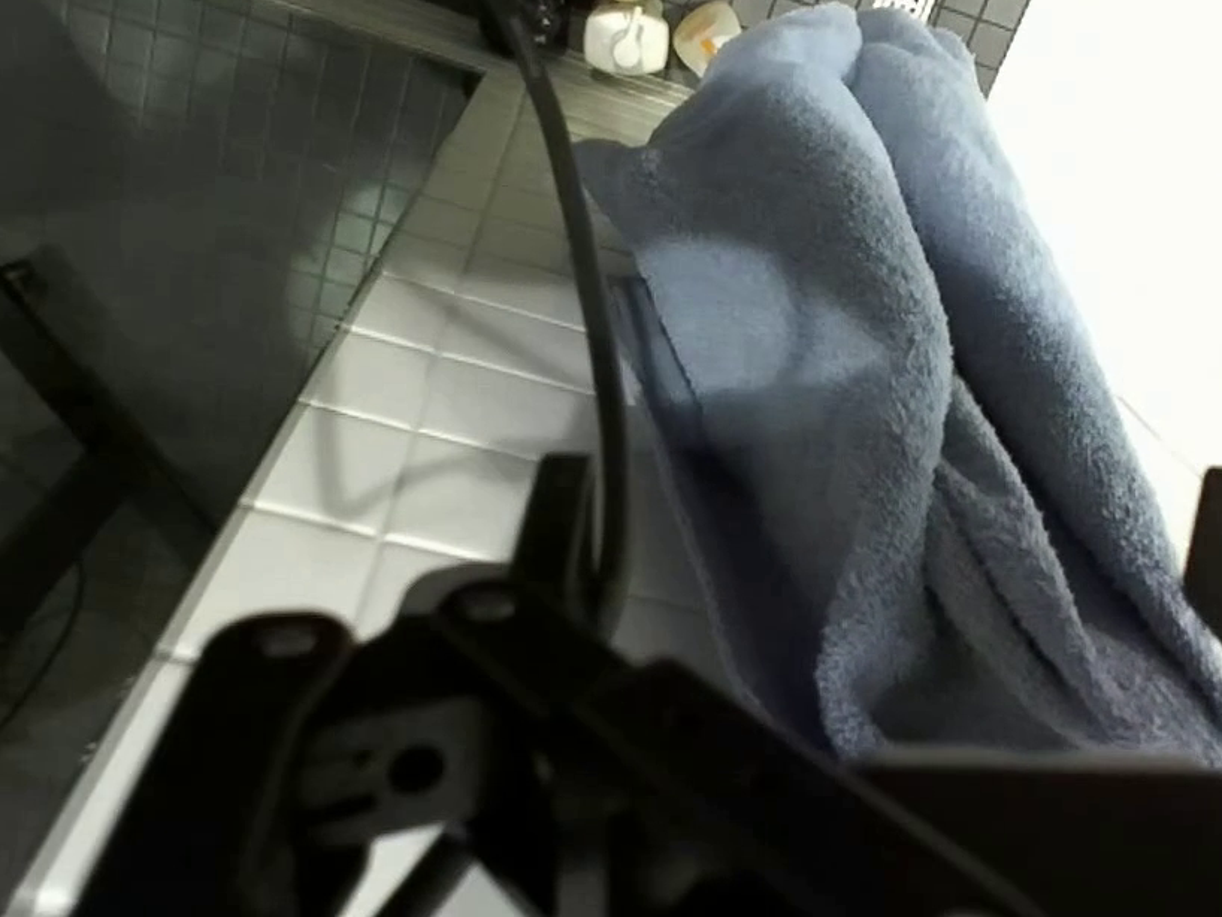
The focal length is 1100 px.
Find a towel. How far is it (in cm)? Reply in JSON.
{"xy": [949, 605], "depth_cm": 28.6}
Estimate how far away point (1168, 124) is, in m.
1.45
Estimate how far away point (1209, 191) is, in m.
1.49
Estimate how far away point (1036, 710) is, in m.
0.26
